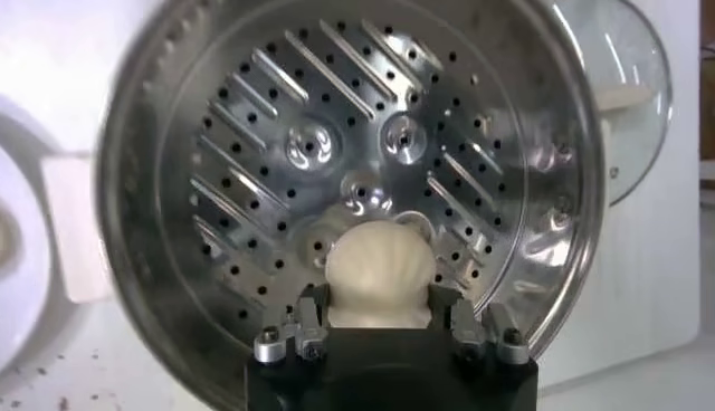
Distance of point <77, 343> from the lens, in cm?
36.3

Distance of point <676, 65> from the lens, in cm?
49.3

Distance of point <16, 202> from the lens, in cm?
33.3

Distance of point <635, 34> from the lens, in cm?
47.2

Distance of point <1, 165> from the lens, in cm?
32.6

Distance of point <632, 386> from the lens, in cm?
48.5

